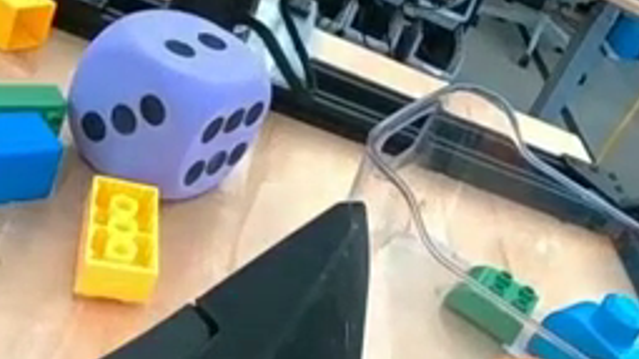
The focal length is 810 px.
With the gripper fingers opening to 80 mm, is the purple die too wide to fit between them?
Yes.
For horizontal centring in the photo, must the purple die travel left or right?
Right.
